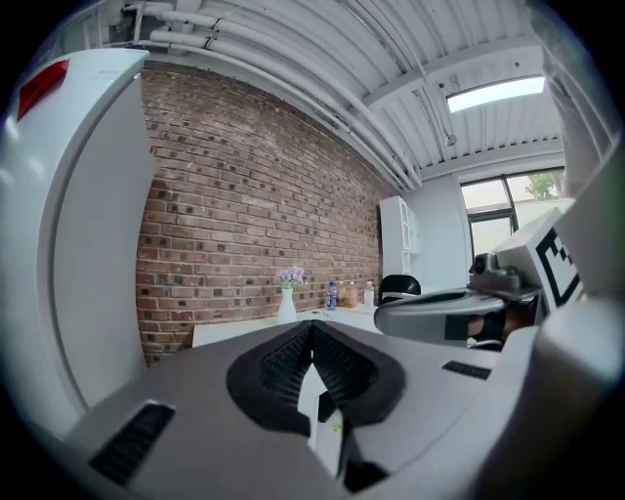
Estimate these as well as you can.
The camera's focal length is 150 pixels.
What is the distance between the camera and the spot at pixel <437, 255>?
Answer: 79.6in.
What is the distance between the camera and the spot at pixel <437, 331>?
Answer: 3.2in.
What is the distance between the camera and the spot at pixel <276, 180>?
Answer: 36.5in.
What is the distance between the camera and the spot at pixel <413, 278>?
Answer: 51.0in.
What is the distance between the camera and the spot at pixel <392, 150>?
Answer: 65.8in.
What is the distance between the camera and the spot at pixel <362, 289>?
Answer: 57.5in.
